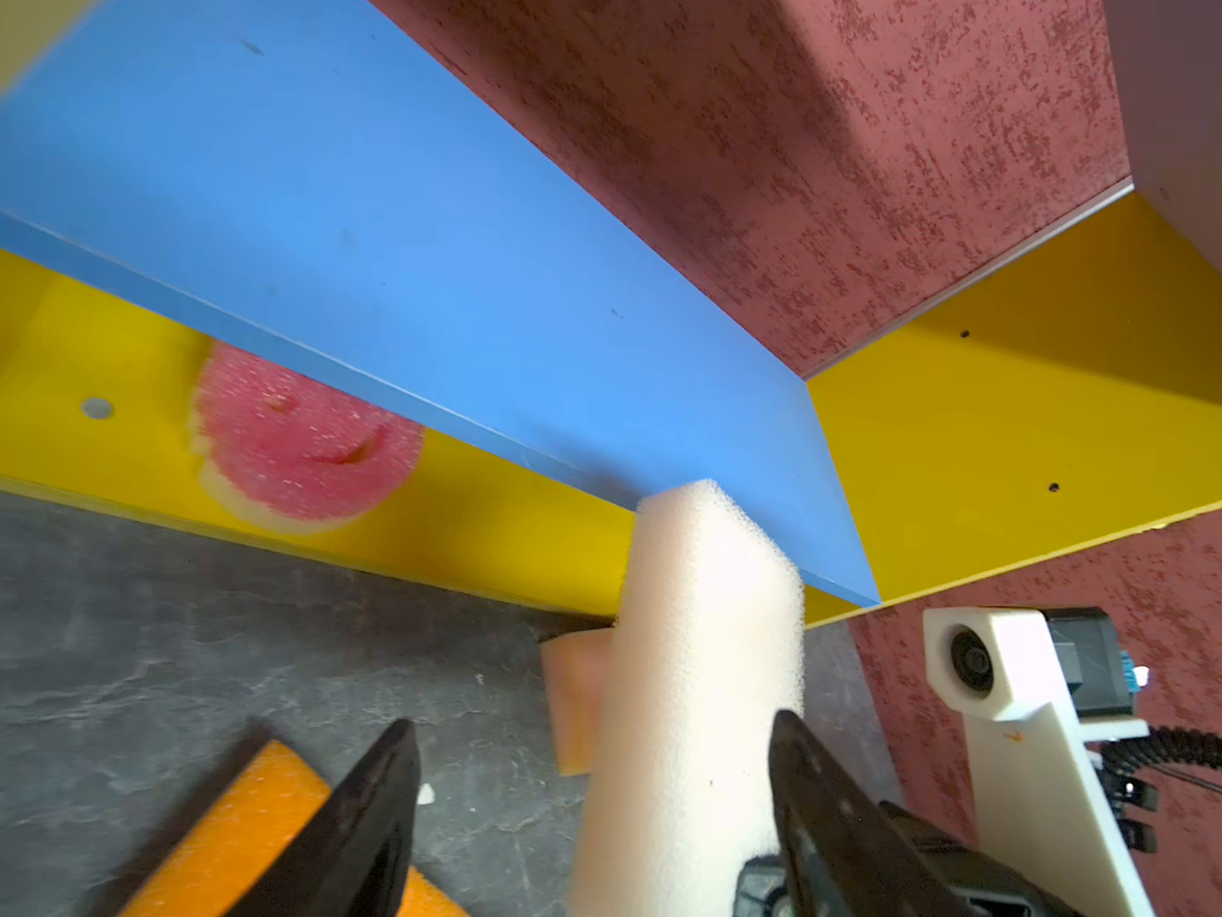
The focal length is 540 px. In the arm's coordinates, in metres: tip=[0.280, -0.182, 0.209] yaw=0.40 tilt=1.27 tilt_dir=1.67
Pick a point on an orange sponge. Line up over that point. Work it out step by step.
Orange sponge: at (255, 820)
Where the gripper would land: (245, 831)
Gap right in the picture ≈ 0.002 m
Gap up in the picture ≈ 0.003 m
Picture right, in the arm's axes = (cos(yaw), sin(yaw)) = (cos(0.40), sin(0.40)) = (0.921, 0.389)
Picture up, in the arm's axes = (-sin(yaw), cos(yaw)) = (-0.389, 0.921)
Move = gap right × picture right + gap up × picture up = 0.002 × (0.921, 0.389) + 0.003 × (-0.389, 0.921) = (0.001, 0.004) m
New position = tip + move = (0.280, -0.182) + (0.001, 0.004) = (0.281, -0.178) m
Length of the move = √(0.001² + 0.004²) = 0.004 m
Lined up before moving (within 0.02 m)? 0.004 < 0.02, so yes
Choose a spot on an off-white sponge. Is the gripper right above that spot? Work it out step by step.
Off-white sponge: at (708, 628)
Where the gripper would land: (245, 831)
Gap right in the picture ≈ 0.056 m
Gap up in the picture ≈ 0.037 m
Picture right, in the arm's axes = (cos(yaw), sin(yaw)) = (cos(0.40), sin(0.40)) = (0.921, 0.389)
Picture up, in the arm's axes = (-sin(yaw), cos(yaw)) = (-0.389, 0.921)
Move = gap right × picture right + gap up × picture up = 0.056 × (0.921, 0.389) + 0.037 × (-0.389, 0.921) = (0.037, 0.056) m
New position = tip + move = (0.280, -0.182) + (0.037, 0.056) = (0.317, -0.126) m
Length of the move = √(0.037² + 0.056²) = 0.067 m
Lined up (within 0.02 m)? 0.067 ≥ 0.02, so no
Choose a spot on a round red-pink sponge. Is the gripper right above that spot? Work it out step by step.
Round red-pink sponge: at (308, 453)
Where the gripper would land: (245, 831)
Gap right in the picture ≈ -0.030 m (measured in the arm's xy plane; from this camera angle, the point appears right of the landing spot)
Gap up in the picture ≈ 0.129 m
Picture right, in the arm's axes = (cos(yaw), sin(yaw)) = (cos(0.40), sin(0.40)) = (0.921, 0.389)
Picture up, in the arm's axes = (-sin(yaw), cos(yaw)) = (-0.389, 0.921)
Move = gap right × picture right + gap up × picture up = -0.030 × (0.921, 0.389) + 0.129 × (-0.389, 0.921) = (-0.078, 0.107) m
New position = tip + move = (0.280, -0.182) + (-0.078, 0.107) = (0.202, -0.075) m
Length of the move = √((-0.078)² + 0.107²) = 0.132 m
Lined up (within 0.02 m)? 0.132 ≥ 0.02, so no
